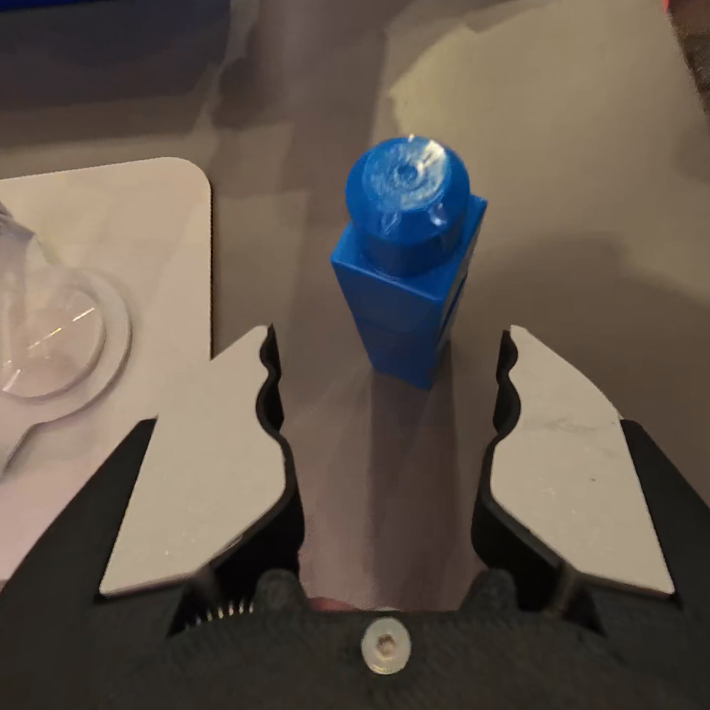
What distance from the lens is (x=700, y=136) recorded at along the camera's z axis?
0.22 meters

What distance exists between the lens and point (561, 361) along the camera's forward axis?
0.334 ft

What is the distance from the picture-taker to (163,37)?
0.30 metres

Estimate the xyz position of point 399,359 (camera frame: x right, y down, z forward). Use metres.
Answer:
(0.019, 0.002, 0.169)

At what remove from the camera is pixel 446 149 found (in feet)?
0.28

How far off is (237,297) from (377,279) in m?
0.15

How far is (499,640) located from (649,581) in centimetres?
2.7

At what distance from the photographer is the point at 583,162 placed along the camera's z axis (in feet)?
0.75

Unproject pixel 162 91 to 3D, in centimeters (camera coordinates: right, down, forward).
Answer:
(-12.4, -17.3, 28.4)

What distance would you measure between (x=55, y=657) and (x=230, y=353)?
0.07 m

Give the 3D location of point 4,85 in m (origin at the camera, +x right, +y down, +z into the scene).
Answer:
(-0.235, -0.183, 0.303)

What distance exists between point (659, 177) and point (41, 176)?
0.37 meters

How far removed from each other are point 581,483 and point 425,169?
0.07m

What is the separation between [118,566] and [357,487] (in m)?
0.14

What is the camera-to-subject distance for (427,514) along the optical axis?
18.8 cm

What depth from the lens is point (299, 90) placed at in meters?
0.27

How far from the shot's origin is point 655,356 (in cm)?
19.2

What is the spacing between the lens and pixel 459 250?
98mm
